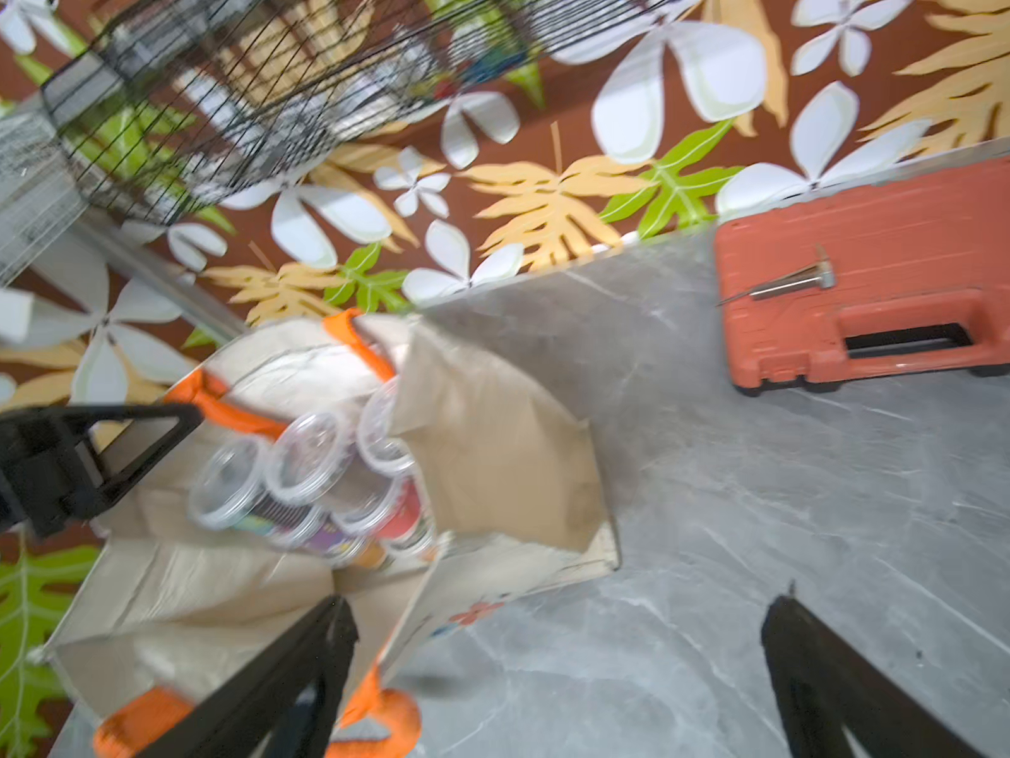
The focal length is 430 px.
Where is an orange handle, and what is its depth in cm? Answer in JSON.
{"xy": [341, 324], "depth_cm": 28.0}
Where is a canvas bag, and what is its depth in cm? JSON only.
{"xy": [185, 598], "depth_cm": 30.8}
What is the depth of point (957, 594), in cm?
28.7
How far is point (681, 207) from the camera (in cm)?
57.8
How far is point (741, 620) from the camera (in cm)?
32.3
